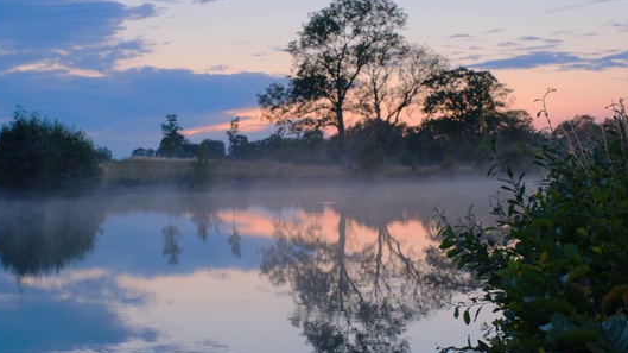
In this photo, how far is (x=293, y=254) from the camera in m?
15.6

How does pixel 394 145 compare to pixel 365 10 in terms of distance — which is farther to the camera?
pixel 394 145

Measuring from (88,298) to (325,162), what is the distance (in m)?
48.2

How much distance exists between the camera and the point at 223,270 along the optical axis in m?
13.6

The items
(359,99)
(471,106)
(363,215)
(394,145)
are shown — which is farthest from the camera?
(394,145)

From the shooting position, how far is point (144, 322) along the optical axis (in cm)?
925

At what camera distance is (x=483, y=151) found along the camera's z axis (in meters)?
4.51

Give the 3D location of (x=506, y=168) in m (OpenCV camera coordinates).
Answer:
(0.92, -0.04, 3.93)

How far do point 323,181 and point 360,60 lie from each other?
25.8ft

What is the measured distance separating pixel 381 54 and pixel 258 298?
3857 cm

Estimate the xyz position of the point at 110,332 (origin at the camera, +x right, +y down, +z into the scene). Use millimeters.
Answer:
(-2208, 1692, 8742)

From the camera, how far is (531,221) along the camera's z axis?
11.1 ft

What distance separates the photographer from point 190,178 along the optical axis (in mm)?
40419

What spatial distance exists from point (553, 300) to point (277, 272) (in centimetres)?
1155

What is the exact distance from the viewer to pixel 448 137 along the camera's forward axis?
208 feet

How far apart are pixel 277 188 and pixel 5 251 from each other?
86.7 ft

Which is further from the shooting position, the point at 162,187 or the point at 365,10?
the point at 365,10

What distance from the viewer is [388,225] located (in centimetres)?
2098

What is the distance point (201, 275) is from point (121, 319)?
3.65 m

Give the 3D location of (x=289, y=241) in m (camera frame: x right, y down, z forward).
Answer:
(-0.56, 1.45, 18.04)

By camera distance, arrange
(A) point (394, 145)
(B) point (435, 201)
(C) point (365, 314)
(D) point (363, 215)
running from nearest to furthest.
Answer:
(C) point (365, 314) → (D) point (363, 215) → (B) point (435, 201) → (A) point (394, 145)

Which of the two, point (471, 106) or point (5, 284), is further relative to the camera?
point (471, 106)

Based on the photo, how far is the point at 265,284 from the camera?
11994 millimetres
